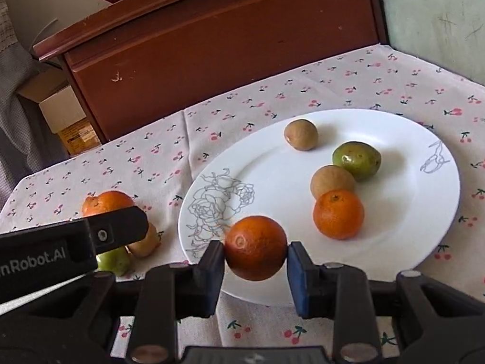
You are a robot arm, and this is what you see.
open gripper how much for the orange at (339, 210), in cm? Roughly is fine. 3
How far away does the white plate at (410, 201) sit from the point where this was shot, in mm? 216
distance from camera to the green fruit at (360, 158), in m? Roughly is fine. 0.24
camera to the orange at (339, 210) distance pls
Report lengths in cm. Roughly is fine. 20
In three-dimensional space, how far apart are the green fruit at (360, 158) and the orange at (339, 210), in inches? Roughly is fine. 2
